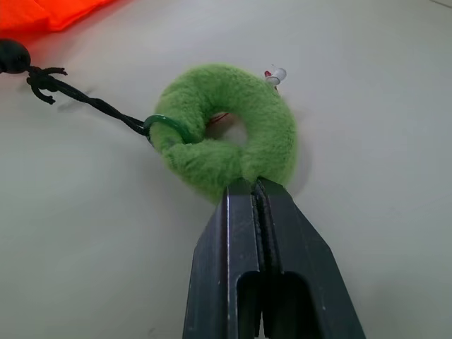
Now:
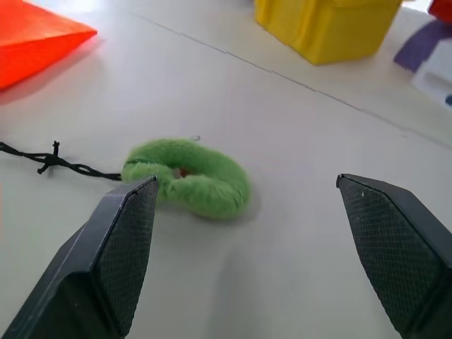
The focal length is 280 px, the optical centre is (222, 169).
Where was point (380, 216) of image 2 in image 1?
on the gripper
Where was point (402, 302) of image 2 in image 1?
on the gripper
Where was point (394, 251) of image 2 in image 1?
on the gripper
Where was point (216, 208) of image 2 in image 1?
moved
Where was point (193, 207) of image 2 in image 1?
moved
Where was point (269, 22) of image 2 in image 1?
out of view
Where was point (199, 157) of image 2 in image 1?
moved
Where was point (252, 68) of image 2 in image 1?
out of view
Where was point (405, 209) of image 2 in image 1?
on the gripper
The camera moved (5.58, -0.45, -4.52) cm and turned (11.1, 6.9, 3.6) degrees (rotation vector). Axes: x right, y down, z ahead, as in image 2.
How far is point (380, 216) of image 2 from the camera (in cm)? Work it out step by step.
In image 1: it moves with the camera, so can't triangulate
Estimated depth ≈ 7.5 cm
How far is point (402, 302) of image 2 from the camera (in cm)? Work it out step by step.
In image 1: it moves with the camera, so can't triangulate
Estimated depth ≈ 6.6 cm
